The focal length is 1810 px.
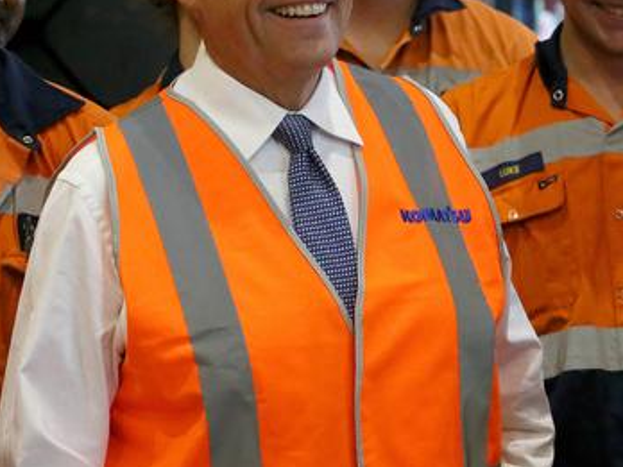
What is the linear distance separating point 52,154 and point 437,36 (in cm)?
92

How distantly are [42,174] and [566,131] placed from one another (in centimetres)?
87

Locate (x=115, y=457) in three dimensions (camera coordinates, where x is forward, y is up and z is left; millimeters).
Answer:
(2222, -275, 241)

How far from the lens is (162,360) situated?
2153mm

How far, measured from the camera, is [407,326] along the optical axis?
2225 mm

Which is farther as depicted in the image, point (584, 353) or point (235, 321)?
point (584, 353)

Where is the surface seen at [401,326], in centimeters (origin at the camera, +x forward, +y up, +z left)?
(222, -11, -11)

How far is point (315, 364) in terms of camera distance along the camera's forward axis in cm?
218

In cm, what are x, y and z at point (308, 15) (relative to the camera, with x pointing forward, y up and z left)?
(229, 28, 0)

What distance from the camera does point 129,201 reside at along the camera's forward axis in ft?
7.31

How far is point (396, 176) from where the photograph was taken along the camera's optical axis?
2367 mm

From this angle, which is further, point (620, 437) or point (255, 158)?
point (620, 437)

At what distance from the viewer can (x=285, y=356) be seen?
2.17m

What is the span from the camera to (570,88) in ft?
10.1

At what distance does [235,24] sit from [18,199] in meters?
0.68

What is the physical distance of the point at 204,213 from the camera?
225cm

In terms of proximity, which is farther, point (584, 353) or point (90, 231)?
point (584, 353)

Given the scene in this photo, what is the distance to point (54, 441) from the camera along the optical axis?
2.16m

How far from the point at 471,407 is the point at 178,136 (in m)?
0.51

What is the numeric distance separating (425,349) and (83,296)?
0.43m

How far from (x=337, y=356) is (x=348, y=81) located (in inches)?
18.4
